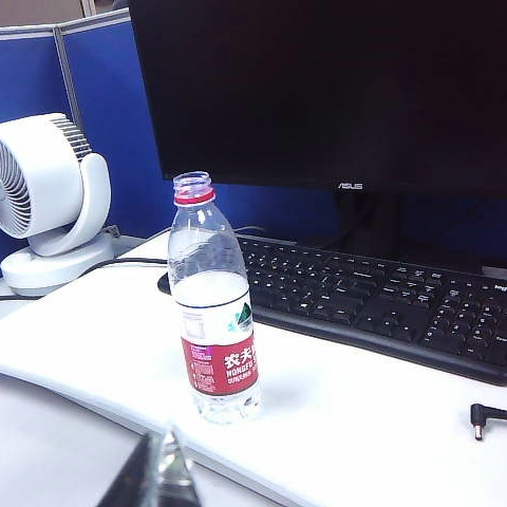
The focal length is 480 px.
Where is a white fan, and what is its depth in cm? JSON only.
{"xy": [40, 179], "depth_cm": 77.4}
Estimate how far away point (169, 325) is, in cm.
60.5
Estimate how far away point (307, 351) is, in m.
0.518
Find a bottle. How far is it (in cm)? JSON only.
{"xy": [207, 268], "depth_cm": 36.0}
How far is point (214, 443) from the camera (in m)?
0.418
